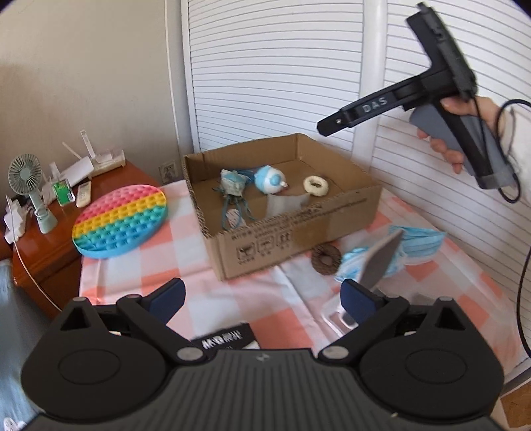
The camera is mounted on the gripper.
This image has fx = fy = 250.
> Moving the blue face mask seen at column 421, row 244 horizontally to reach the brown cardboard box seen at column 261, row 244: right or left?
left
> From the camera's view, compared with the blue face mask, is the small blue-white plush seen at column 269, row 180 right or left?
left
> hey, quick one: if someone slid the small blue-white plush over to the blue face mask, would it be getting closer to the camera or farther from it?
closer
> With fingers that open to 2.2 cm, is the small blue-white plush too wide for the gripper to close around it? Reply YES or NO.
YES
